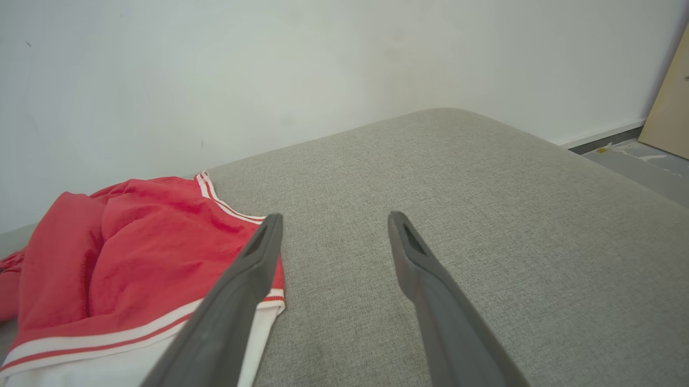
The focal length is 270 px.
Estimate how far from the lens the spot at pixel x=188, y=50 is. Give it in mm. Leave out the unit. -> 453
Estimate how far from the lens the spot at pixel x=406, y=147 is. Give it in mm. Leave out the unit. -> 332
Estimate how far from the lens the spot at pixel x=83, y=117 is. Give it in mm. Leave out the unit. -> 465
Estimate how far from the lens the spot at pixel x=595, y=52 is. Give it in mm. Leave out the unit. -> 597
